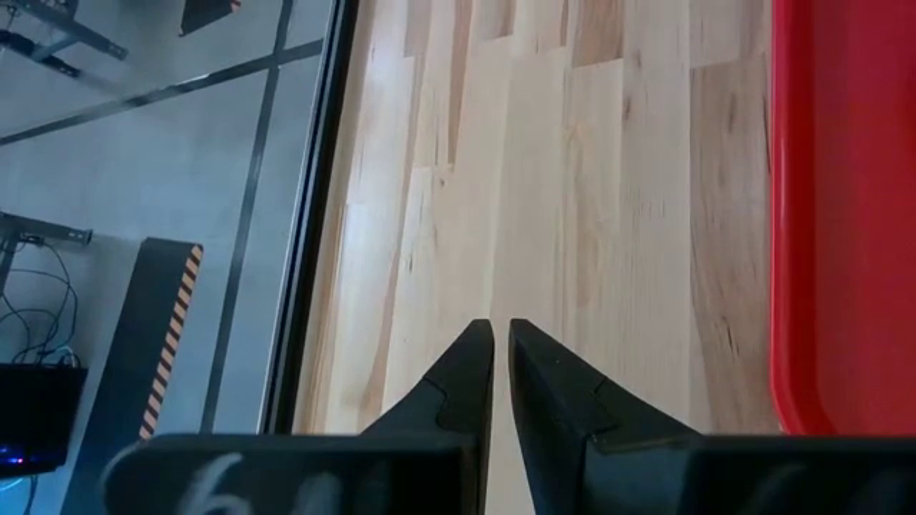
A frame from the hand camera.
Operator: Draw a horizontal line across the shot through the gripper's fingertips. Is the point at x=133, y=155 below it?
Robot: no
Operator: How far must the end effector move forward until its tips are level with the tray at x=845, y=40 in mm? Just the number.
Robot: 207
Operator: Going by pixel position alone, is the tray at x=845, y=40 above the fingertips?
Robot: yes
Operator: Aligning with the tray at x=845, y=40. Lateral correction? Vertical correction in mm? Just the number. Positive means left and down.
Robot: (-218, -86)
